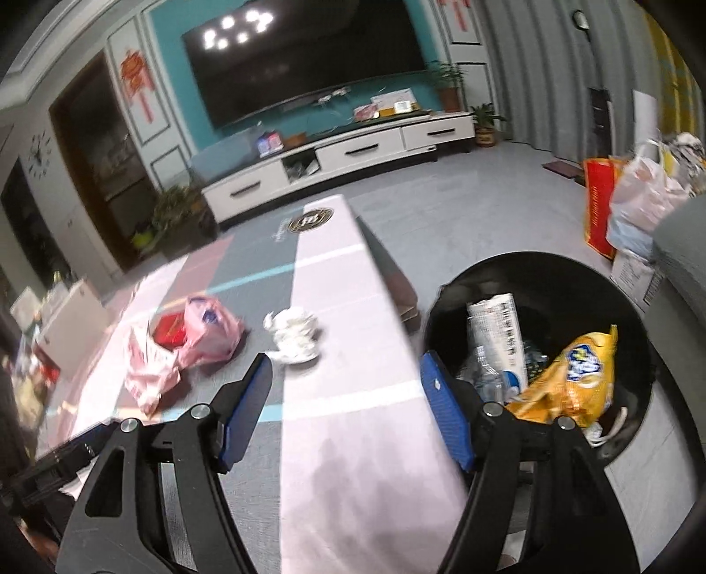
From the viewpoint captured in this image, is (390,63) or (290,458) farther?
(390,63)

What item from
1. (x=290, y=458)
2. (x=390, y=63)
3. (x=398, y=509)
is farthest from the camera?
(x=390, y=63)

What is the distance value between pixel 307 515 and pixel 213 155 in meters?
1.991

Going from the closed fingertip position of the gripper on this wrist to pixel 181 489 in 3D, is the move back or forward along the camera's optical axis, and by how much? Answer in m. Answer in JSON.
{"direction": "back", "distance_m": 0.089}

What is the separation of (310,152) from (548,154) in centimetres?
186.7

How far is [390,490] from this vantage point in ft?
0.442

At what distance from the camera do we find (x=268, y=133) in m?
1.592

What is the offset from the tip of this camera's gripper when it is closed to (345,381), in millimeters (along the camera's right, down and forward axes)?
(-5, 39, 79)

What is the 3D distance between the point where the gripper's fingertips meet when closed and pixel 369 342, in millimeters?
105

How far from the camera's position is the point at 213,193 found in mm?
1625

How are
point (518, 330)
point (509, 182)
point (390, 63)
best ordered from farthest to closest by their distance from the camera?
point (390, 63) > point (509, 182) > point (518, 330)

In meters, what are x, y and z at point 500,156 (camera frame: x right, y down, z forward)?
(1.133, -0.984, 1.650)

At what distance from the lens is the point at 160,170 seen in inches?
65.31

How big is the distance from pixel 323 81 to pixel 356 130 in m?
0.491

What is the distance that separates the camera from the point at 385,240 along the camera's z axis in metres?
1.146

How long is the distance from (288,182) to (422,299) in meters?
1.312

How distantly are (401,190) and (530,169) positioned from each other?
36.09 inches

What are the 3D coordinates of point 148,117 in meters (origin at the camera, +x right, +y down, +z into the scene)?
(-1.577, -1.329, 1.368)

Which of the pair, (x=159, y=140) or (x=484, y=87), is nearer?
(x=159, y=140)

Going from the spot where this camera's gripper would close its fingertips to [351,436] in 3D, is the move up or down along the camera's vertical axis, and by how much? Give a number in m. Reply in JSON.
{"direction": "down", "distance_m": 0.068}

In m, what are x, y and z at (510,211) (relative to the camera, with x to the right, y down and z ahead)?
(0.749, -0.354, 1.075)

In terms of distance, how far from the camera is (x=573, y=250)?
2.548 feet

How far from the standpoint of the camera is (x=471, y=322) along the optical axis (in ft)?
0.845

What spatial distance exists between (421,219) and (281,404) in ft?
3.772

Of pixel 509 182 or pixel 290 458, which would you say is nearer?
pixel 290 458

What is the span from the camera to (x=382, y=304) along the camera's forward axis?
26.3cm

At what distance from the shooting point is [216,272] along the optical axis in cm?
41.9
